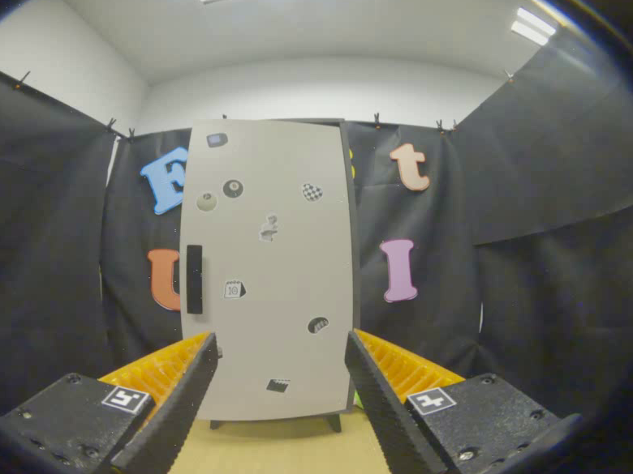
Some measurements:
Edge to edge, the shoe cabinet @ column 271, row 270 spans 35.7 centimeters.
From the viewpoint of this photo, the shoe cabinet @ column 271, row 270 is 52.4 centimeters away.
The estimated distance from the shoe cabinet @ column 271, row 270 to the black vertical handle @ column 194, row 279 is 15.2 centimeters.
